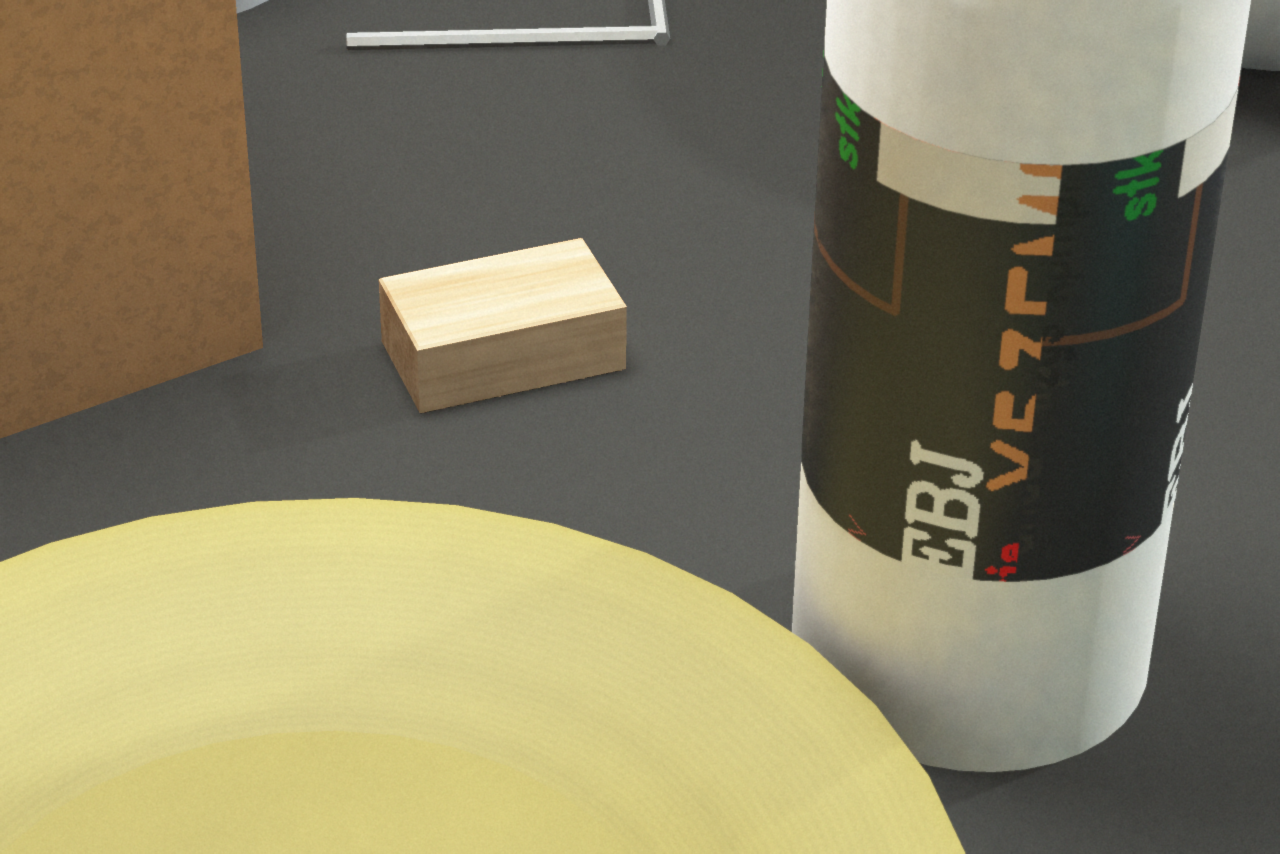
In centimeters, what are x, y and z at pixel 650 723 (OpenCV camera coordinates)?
(0.2, 4.7, 47.7)

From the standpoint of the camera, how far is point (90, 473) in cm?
54.3

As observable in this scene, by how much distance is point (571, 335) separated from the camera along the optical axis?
0.559 m

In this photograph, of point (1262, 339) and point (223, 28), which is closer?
point (223, 28)

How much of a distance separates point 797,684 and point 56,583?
0.402 feet

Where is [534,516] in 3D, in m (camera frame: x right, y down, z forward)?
(-0.019, 0.016, 0.534)

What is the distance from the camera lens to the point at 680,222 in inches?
24.01

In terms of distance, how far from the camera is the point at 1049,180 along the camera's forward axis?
1.364ft

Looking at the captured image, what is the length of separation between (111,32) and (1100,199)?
0.187m

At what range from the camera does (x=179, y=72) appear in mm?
530

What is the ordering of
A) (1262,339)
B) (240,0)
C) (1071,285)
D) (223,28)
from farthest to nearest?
(240,0) → (1262,339) → (223,28) → (1071,285)

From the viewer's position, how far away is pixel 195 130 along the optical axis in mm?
538

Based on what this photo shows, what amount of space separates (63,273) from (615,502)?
107 mm

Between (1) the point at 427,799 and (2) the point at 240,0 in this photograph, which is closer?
(1) the point at 427,799

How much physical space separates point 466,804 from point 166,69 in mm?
145

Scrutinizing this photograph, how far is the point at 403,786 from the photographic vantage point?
1.556 ft

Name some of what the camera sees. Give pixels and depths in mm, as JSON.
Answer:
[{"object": "block", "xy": [502, 324], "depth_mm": 554}]

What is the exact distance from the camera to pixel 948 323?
0.434 meters
